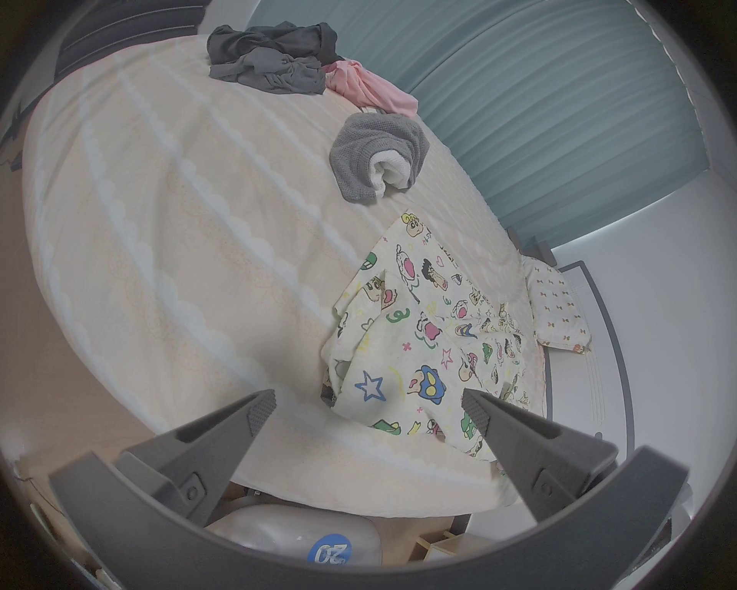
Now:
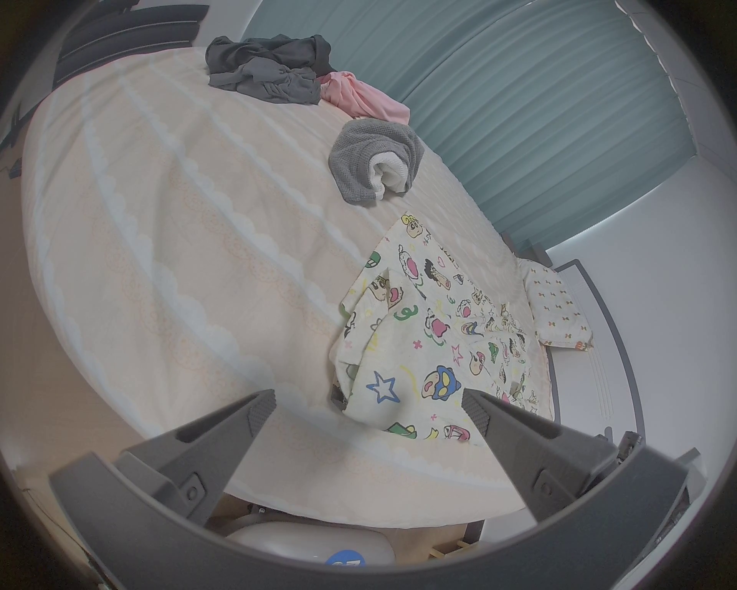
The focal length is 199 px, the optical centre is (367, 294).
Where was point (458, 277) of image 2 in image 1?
[457, 277]
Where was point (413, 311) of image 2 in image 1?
[405, 314]
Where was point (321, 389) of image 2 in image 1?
[311, 388]
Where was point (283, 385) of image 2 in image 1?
[276, 385]
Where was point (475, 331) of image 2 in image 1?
[469, 332]
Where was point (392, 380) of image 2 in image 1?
[379, 380]
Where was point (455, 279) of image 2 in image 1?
[453, 279]
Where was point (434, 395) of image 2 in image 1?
[421, 394]
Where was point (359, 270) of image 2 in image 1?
[354, 272]
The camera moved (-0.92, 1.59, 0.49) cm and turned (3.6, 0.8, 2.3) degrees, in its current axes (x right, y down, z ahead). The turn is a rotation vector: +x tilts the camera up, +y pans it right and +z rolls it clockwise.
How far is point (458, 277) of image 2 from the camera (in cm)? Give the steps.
Same point in image 1: (457, 277)
Lens distortion: small
With the camera's turn undone = (457, 277) rotated by (-3.6, -0.8, -2.3) degrees = (453, 286)
Disparity in y = 286 − 277 = 9 px, too small to triangulate
Estimated depth ≈ 35.9 cm
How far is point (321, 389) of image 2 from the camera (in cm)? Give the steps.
Same point in image 1: (311, 388)
Lens distortion: too large to triangulate
Estimated depth ≈ 13.3 cm
